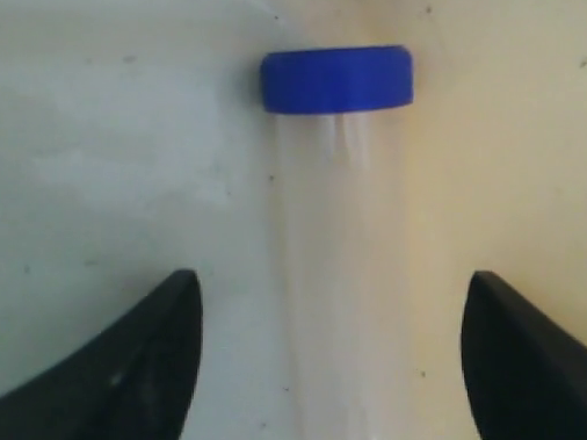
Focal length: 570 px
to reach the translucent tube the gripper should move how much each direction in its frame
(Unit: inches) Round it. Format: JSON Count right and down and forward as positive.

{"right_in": 0, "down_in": 0, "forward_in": 1}

